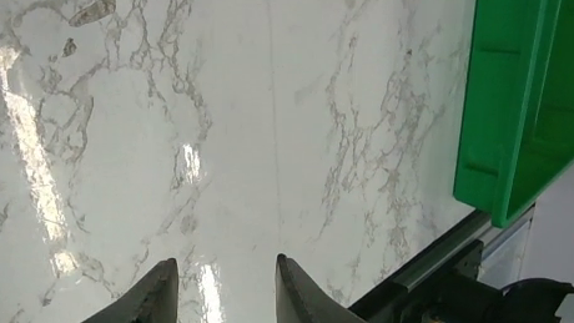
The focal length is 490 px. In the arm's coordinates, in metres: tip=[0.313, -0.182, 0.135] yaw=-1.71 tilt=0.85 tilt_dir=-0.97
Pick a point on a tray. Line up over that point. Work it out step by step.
Tray: pixel (528, 66)
Spot straight below the gripper: (60, 176)
Gap right in the image ≈ 0.410 m
Gap up in the image ≈ 0.035 m
Image right, in the arm's axes = (cos(yaw), sin(yaw)) = (cos(-1.71), sin(-1.71)) = (-0.139, -0.990)
Image up, in the arm's axes = (-sin(yaw), cos(yaw)) = (0.990, -0.139)
Move = gap right · image right + gap up · image up = 0.410 · (-0.139, -0.990) + 0.035 · (0.990, -0.139) = (-0.022, -0.411) m
New position = tip + move = (0.313, -0.182) + (-0.022, -0.411) = (0.291, -0.593) m
Distance to move = √((-0.022)² + (-0.411)²) = 0.412 m
Lined up already (within 0.02 m)? 0.412 ≥ 0.02, so no
